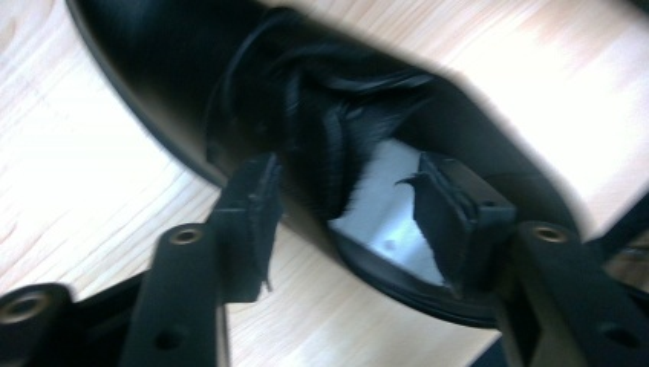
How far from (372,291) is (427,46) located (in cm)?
16.0

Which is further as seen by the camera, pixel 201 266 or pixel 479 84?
pixel 479 84

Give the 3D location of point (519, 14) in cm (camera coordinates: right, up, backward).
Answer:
(12.6, 11.0, -21.3)

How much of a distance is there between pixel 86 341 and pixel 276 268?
0.147m

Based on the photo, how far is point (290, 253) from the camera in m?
0.209

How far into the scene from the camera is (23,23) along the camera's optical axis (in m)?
0.208

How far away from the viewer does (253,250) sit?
7.9cm

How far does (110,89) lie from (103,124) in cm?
2.3

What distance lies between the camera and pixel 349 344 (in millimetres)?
208

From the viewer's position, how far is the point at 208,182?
206mm

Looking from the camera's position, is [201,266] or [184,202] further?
[184,202]

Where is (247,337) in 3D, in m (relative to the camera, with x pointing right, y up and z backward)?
(-0.049, -0.096, -0.207)

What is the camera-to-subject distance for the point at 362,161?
14.0cm

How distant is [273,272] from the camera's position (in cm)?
20.8

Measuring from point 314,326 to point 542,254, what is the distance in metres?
0.168

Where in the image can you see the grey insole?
(378, 205)

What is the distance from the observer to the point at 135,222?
0.682 ft
